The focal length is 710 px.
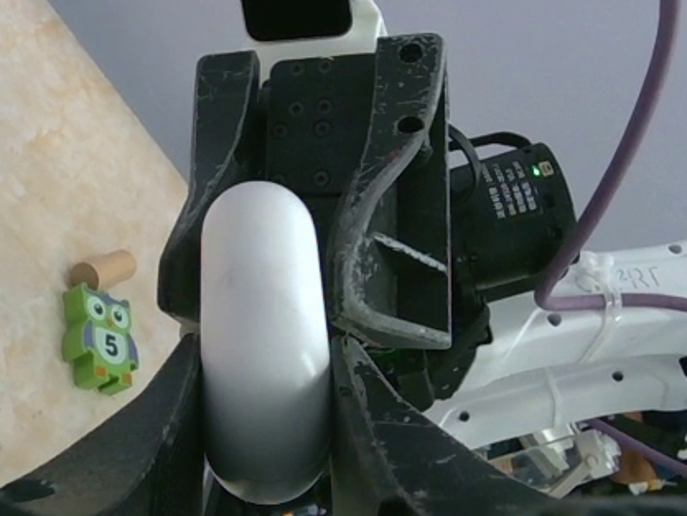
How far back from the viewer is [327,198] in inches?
9.27

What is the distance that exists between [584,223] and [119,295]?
36.5cm

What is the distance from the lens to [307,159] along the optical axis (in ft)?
0.786

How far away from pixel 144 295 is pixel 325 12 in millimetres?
361

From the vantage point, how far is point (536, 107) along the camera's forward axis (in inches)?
28.18

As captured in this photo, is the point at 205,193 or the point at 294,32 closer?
the point at 205,193

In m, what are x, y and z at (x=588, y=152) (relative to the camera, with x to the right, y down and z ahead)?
(0.243, -0.106, 0.741)

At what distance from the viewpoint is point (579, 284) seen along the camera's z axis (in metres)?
0.388

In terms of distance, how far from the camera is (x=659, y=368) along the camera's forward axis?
45.6cm

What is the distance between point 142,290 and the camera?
0.567 meters

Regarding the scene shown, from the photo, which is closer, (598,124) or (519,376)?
(519,376)

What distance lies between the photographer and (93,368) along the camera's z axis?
453mm

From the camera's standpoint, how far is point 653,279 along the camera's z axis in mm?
403

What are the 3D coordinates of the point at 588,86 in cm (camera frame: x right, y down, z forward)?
(23.1, -16.3, 70.2)

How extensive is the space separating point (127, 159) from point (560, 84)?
16.30 inches

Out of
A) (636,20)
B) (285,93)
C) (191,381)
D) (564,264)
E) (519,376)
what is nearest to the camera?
(191,381)

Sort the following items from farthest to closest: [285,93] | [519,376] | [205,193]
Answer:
[519,376], [285,93], [205,193]

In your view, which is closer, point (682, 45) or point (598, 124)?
point (682, 45)

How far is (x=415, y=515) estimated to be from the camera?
0.061m

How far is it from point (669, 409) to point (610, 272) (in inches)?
5.34

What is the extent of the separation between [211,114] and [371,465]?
6.54 inches

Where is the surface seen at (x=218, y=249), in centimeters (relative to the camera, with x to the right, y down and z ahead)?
(-2.5, -0.2, 13.6)

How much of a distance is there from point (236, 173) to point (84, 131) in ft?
1.399
